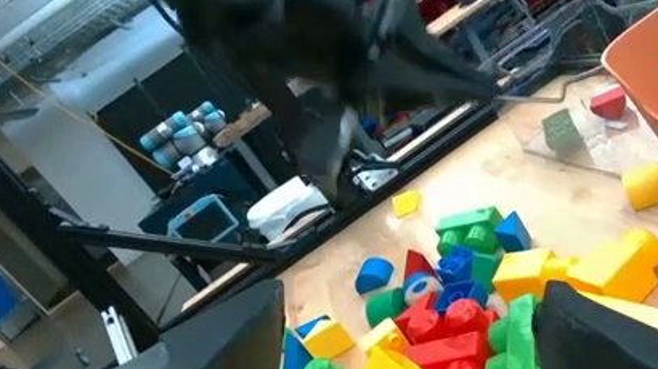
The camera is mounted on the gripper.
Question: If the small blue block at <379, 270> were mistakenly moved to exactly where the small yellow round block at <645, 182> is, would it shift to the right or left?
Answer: right

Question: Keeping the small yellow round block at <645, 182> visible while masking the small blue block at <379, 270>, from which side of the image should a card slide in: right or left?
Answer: left

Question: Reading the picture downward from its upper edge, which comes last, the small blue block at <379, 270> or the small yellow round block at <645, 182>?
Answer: the small blue block

